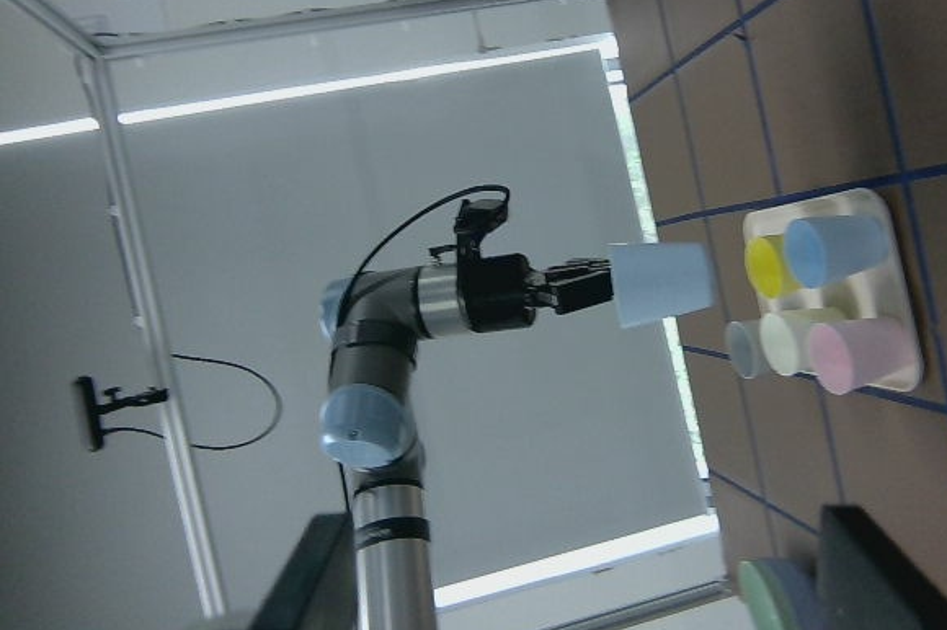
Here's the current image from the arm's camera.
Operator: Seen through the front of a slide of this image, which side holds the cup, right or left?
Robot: Right.
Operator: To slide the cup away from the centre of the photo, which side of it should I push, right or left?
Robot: Left.
